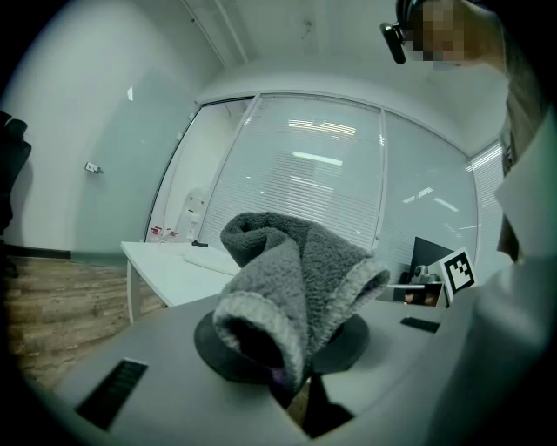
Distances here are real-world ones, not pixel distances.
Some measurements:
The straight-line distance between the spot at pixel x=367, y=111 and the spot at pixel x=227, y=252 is 1731mm.
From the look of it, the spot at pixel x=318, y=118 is 936mm from the camera.
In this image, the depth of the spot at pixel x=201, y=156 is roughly 1822mm.
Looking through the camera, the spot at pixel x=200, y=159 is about 1829mm away.
